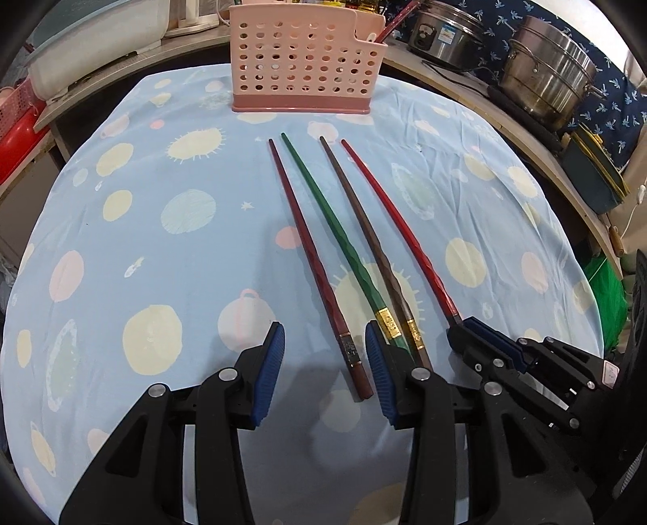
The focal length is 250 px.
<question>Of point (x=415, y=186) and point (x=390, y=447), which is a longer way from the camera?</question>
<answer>point (x=415, y=186)</answer>
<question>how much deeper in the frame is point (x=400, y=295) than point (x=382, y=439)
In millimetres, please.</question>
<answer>47 millimeters</answer>
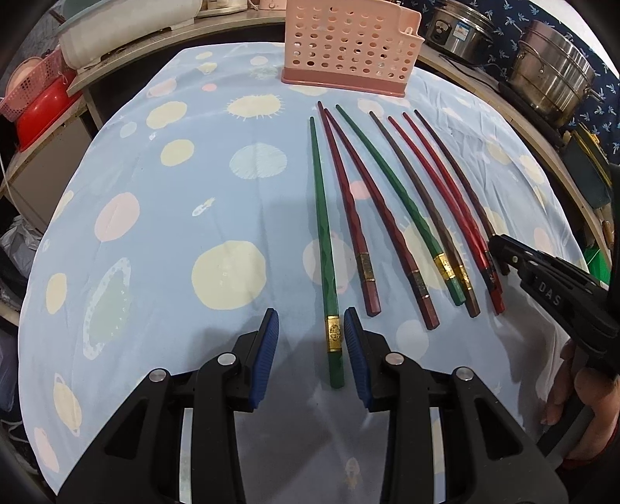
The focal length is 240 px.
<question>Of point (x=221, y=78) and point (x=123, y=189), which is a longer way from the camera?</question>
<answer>point (x=221, y=78)</answer>
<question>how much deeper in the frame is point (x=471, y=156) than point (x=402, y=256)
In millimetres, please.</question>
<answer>80 millimeters</answer>
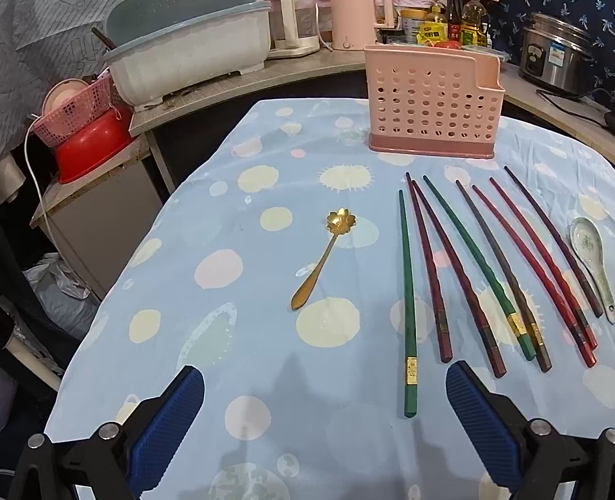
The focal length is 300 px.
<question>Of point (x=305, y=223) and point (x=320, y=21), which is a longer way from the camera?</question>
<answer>point (x=320, y=21)</answer>
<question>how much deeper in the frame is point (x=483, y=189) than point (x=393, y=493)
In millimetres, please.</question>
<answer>190 millimeters</answer>
